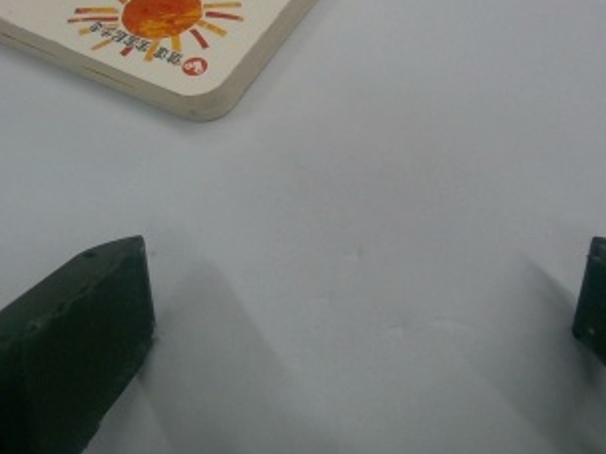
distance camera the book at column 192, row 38 ~12.3 cm
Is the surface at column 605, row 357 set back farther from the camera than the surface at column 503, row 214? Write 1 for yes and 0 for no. 0
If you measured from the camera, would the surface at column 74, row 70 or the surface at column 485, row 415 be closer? The surface at column 485, row 415
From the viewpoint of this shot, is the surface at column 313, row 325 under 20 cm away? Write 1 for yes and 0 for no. 1
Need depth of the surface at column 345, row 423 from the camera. ~8.7 cm
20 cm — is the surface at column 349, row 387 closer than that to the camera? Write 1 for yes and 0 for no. 1
